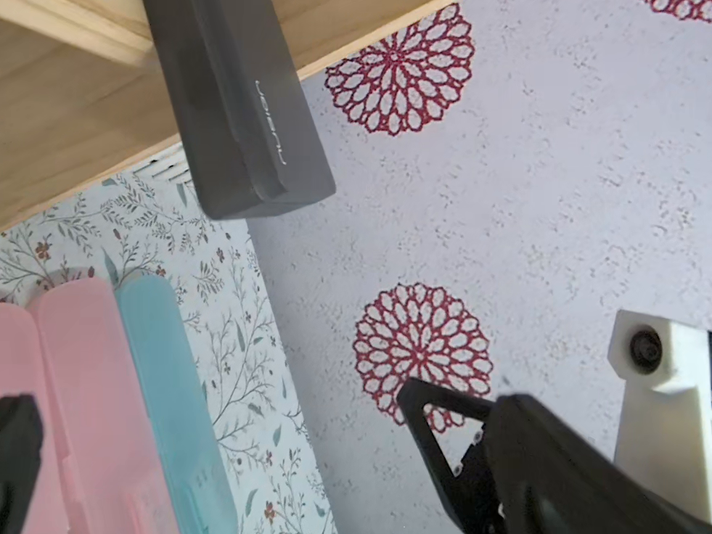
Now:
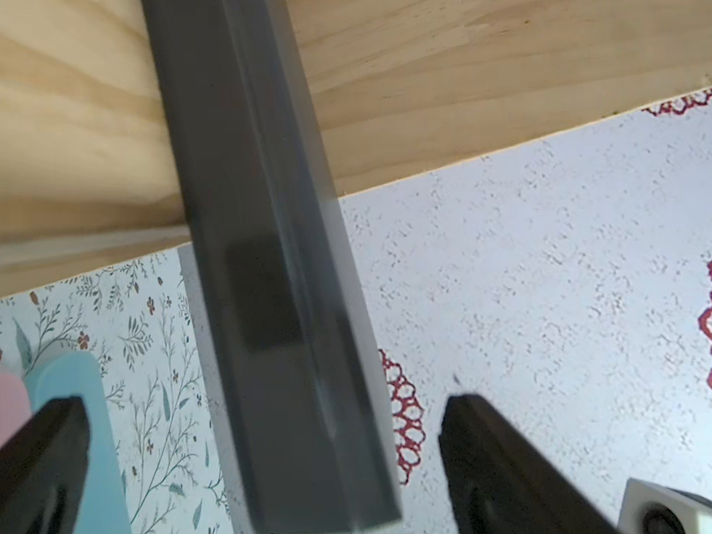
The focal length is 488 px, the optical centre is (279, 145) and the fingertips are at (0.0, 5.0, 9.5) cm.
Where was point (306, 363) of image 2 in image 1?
[223, 106]
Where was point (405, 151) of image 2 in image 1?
[345, 24]
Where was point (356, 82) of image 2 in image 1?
out of view
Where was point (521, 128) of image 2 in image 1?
out of view
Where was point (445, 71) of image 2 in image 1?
out of view
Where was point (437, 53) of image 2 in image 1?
out of view
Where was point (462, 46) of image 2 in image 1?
out of view
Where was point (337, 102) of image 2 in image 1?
out of view
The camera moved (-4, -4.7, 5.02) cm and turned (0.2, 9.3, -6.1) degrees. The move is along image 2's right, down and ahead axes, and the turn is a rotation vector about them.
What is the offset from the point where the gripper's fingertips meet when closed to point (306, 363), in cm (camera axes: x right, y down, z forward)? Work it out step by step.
Same point in image 1: (223, 106)
Lens distortion: small
Corrected for the turn = (223, 106) rotated by (-0.2, -9.3, 6.1) degrees = (145, 96)
Disparity in y = 96 - 363 = -267 px
Pixels from centre = 96 - 145 = -49 px
Depth = (focal length · move down - pixels from centre · move ahead) / disparity = (488 · (-4.7) - (-49) · 5.02) / (-267) = (-2293.6 - (-245.98)) / (-267) = -2047.62 / (-267) = 7.7 cm
Right of the camera ≈ 0.4 cm
Down from the camera ≈ 3.2 cm
Offset = (right, down, depth) - fingertips = (0.4, 3.2, 7.7) - (0.0, 5.0, 9.5) = (0.4, -1.8, -1.8) cm
Would closing now pinch that exact spot? no
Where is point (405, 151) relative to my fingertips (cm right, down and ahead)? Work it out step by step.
Same point in image 1: (345, 24)
Lens distortion: small
Corrected for the turn = (345, 24) rotated by (-0.2, -9.3, 6.1) degrees = (278, 31)
Disparity in x = 278 - 405 = -127 px
Pixels from centre = 278 - 279 = -1 px
Depth = (focal length · move right - pixels from centre · move ahead) / disparity = (488 · (-4) - (-1) · 5.02) / (-127) = (-1952 - (-5.02)) / (-127) = -1946.98 / (-127) = 15.3 cm
Right of the camera = (x - centre x) · depth / focal length = (405 - 279) · 15.3 / 488 = 4.0 cm
Down from the camera = (y - centre y) · depth / focal length = (151 - 145) · 15.3 / 488 = 0.2 cm
Offset = (right, down, depth) - fingertips = (4.0, 0.2, 15.3) - (0.0, 5.0, 9.5) = (4.0, -4.8, 5.8) cm
Would closing now pinch that exact spot? no
